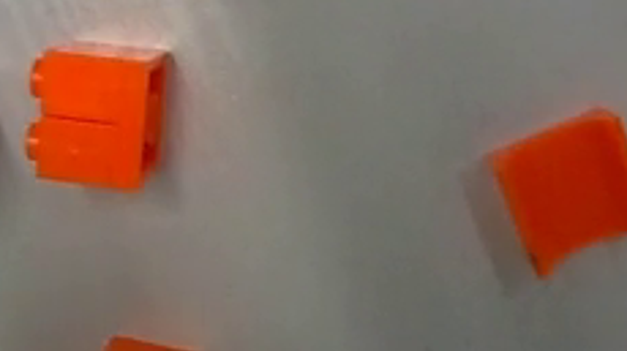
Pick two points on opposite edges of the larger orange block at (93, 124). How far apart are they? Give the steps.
Actual size ≈ 1.6 cm
Endpoints: (86, 183), (104, 48)
Apparent size = √((104 - 86)² + (183 - 48)²) = 136 px
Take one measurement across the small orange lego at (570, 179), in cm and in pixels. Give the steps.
Actual size ≈ 1.5 cm
Endpoints: (551, 129), (594, 240)
Apparent size = √((594 - 551)² + (240 - 129)²) = 119 px
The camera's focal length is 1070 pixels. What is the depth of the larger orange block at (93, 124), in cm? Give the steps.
Depth = focal length · actual size / apparent size = 1070 · 1.6 / 136 = 12.6 cm
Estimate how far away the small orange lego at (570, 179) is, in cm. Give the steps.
Depth = focal length · actual size / apparent size = 1070 · 1.5 / 119 = 13.5 cm
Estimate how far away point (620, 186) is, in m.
0.132
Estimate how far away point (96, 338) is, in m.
0.151
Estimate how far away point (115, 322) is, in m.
0.150
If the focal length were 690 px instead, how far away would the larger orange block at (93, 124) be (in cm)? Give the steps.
Depth = focal length · actual size / apparent size = 690 · 1.6 / 136 = 8.1 cm
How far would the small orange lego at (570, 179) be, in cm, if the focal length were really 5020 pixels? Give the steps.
Depth = focal length · actual size / apparent size = 5020 · 1.5 / 119 = 63.3 cm
